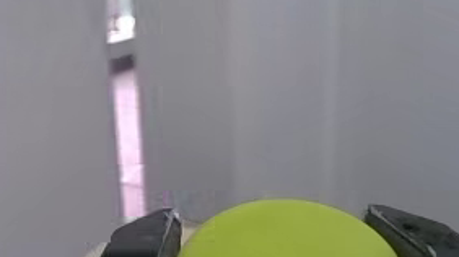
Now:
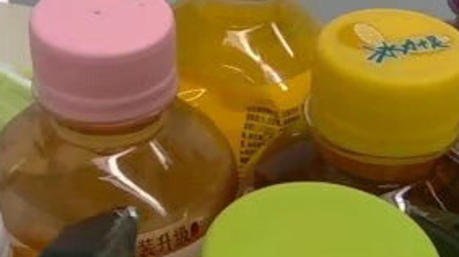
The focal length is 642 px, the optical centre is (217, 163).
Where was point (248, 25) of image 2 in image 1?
out of view
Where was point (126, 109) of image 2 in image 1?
out of view
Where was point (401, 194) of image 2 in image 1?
out of view
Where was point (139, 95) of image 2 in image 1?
out of view
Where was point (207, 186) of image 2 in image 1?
out of view
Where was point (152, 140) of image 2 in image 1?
out of view
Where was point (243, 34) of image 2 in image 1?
out of view
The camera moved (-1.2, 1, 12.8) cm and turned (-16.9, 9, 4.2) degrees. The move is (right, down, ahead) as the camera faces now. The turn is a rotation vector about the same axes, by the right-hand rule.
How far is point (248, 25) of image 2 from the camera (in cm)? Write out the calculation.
In image 1: out of view, so can't triangulate
Estimated depth ~ 18.8 cm
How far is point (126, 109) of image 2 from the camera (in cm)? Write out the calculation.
In image 1: out of view, so can't triangulate
Estimated depth ~ 13.5 cm
